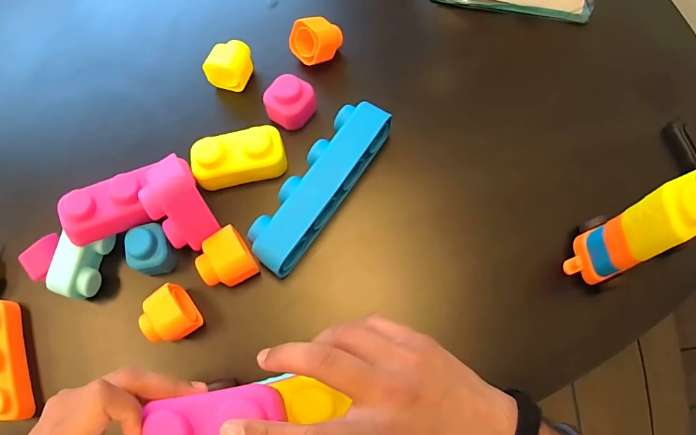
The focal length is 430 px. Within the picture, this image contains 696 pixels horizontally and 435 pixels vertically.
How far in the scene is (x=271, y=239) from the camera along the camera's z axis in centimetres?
35.9

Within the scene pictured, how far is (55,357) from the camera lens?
352mm

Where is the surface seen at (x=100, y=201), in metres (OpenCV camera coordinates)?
(-0.220, -0.015, 0.342)

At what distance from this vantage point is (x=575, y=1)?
47.2cm

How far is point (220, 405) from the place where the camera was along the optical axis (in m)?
0.221

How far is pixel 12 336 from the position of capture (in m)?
0.340

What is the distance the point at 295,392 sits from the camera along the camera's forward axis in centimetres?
26.0

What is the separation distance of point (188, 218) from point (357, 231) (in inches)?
6.13

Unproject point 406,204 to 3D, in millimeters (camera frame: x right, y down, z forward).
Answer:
(57, -12, 415)

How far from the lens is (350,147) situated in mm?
382

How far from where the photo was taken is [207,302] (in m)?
0.381

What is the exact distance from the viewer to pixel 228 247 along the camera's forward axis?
0.357 meters

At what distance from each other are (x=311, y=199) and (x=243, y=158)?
78 millimetres

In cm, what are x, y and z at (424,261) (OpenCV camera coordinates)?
(7.2, 4.0, 39.6)

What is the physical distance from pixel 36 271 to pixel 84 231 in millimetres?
83

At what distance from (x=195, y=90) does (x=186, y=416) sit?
374mm
